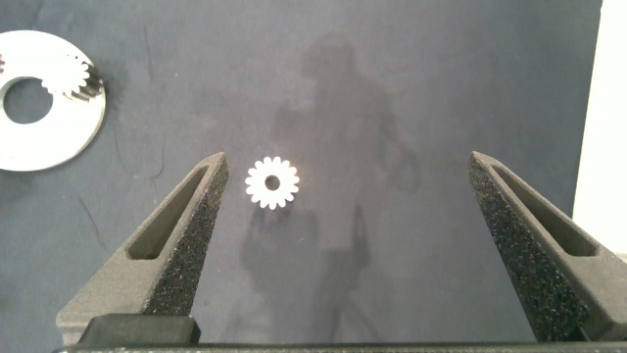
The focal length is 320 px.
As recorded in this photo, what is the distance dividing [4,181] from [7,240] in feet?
0.188

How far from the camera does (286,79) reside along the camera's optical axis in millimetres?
347

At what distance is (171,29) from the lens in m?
0.339

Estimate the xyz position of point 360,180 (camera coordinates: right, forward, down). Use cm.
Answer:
(4.6, 34.7, 0.4)

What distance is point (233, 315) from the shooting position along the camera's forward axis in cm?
32.1

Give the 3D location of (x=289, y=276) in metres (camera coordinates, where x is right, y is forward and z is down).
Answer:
(-0.030, 0.330, 0.103)

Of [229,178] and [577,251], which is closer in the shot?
[577,251]

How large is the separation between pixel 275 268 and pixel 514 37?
1.280 feet

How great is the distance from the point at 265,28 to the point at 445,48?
8.20 inches

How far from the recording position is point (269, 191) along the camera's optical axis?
303 millimetres

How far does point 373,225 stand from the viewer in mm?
344

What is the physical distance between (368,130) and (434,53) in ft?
0.406

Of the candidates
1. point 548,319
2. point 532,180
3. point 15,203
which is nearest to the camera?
point 548,319

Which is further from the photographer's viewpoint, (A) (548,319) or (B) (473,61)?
(B) (473,61)

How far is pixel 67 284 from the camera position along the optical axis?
1.006ft

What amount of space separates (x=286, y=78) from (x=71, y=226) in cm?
26.4

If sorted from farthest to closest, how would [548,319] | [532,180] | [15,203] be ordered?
1. [532,180]
2. [15,203]
3. [548,319]

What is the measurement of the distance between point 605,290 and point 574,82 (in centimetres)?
42.9

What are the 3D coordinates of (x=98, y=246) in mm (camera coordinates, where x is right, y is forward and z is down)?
(-217, 313, 69)

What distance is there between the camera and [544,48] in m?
0.386

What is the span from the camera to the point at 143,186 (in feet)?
1.056

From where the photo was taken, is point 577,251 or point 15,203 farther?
point 15,203

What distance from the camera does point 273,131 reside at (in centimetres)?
34.1
